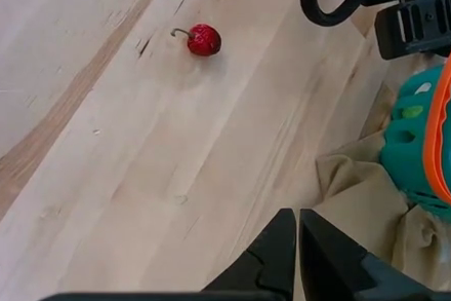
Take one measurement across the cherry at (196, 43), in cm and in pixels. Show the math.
Actual size ≈ 2.0 cm
Edges: (196, 25), (196, 54)
Apparent size = 54 − 25 = 29 px
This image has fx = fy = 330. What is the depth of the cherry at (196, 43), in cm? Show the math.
Distance = focal length × actual size ÷ apparent size = 330 × 2.0 ÷ 29 = 22.8 cm
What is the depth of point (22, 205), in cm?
18.5
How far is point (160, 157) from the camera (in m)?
0.23
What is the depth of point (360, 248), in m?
0.08
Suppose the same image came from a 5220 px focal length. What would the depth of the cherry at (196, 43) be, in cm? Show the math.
Distance = focal length × actual size ÷ apparent size = 5220 × 2.0 ÷ 29 = 360.0 cm
